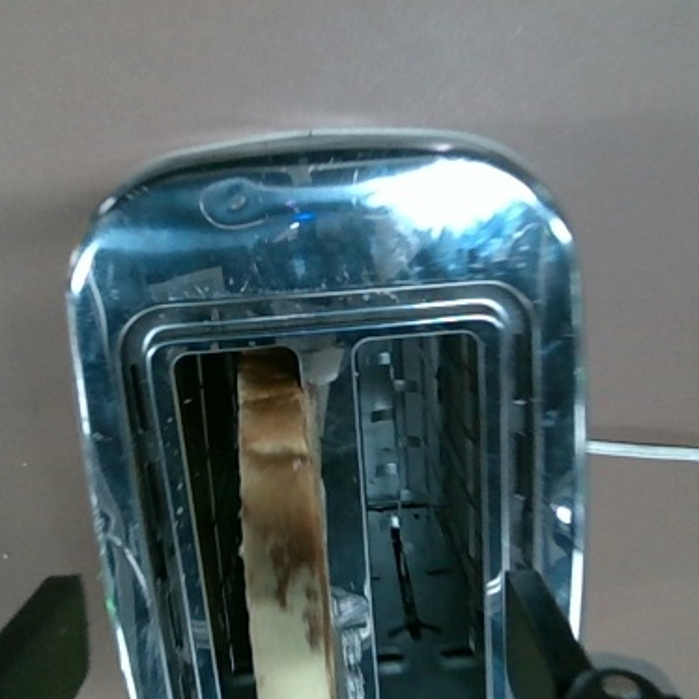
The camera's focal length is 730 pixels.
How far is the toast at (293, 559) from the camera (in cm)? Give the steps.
Physical size ≈ 1.9 cm
Edge pixels: (244, 563), (326, 558)
Apparent size = √((326 − 244)² + (563 − 558)²) = 82 px
Depth = focal length × physical size ÷ apparent size = 730 × 1.9 ÷ 82 = 16.9 cm
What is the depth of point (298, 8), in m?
0.352
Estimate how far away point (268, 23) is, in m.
0.354
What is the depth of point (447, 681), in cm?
26.0
